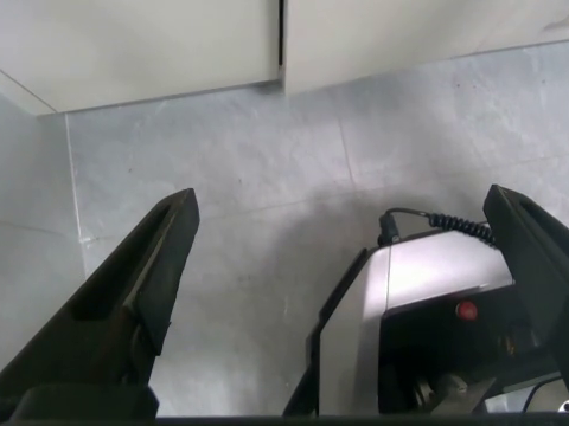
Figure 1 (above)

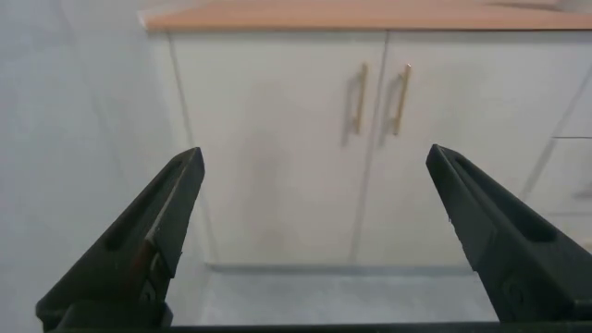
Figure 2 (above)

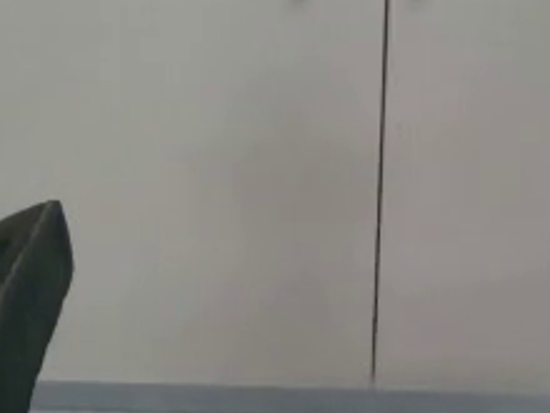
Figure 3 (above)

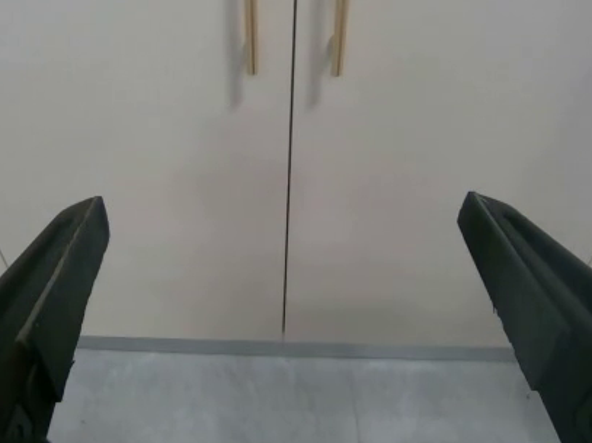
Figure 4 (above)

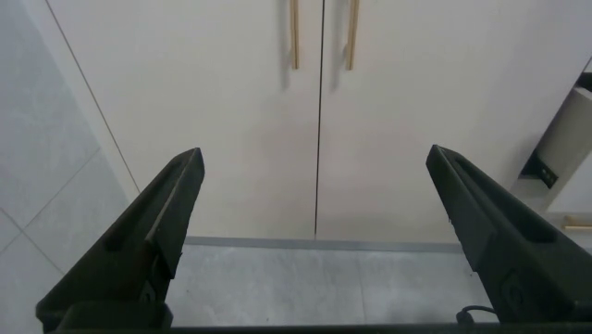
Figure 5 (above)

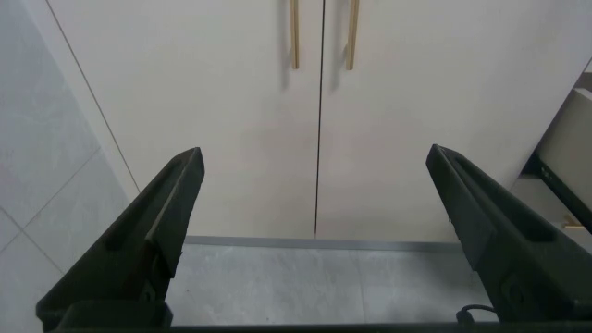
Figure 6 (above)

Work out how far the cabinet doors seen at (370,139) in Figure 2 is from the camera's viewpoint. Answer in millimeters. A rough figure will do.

679 millimeters

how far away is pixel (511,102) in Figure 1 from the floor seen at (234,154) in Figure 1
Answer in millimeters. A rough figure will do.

661 millimeters

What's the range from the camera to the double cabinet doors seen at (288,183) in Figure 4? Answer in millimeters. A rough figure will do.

580 millimeters

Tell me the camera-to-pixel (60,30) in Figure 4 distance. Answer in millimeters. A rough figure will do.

446 millimeters

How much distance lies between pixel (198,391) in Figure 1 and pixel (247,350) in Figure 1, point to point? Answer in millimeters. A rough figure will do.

119 millimeters

